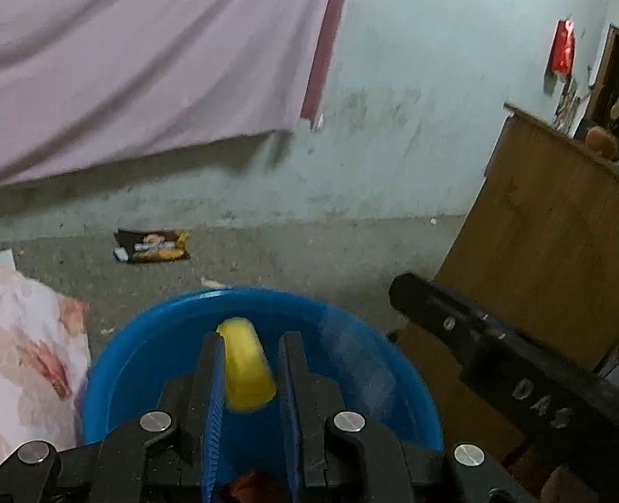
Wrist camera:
Tell me how far into the scene pixel (108, 187) sits, measured from the camera. I need it in centimeters. -> 98.7 cm
Distance of pixel (445, 202) from the lens (centimeters)? -> 209.4 cm
From the camera's point of view, is pixel (99, 208) or pixel (201, 490) farther away? -> Pixel (99, 208)
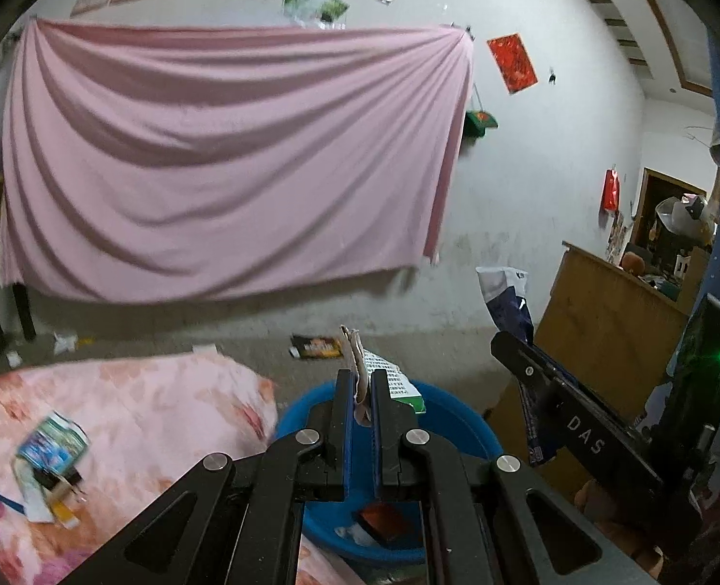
Tell me how far into the scene pixel (553, 170) sits, measured from the camera. I need it in centimeters. -> 142.9 cm
Distance of pixel (139, 313) from the lens (centimeters)? -> 90.0 cm
From the camera's point of view, is pixel (402, 459) or pixel (333, 207) farther away? -> Pixel (333, 207)
